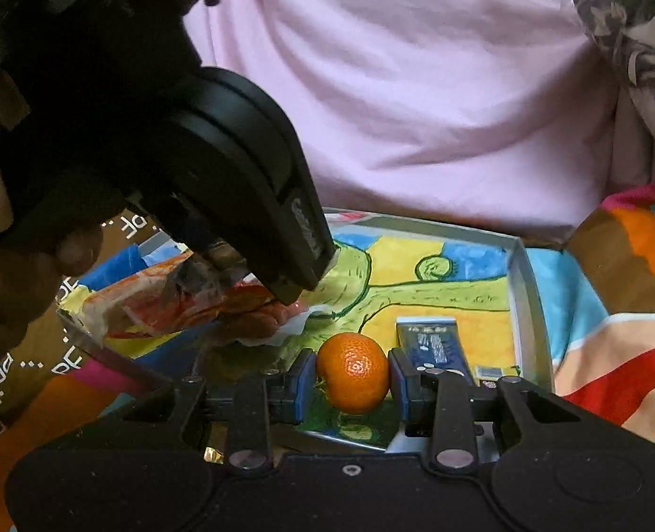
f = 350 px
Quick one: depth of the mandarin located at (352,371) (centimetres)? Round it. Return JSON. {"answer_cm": 13}
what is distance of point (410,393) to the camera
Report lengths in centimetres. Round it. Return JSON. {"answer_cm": 10}
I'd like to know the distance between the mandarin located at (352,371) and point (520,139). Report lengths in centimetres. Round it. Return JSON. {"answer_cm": 41}
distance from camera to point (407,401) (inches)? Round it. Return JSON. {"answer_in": 4}
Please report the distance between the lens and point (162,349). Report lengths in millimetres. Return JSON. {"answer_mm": 235}
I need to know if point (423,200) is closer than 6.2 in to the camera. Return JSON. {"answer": false}
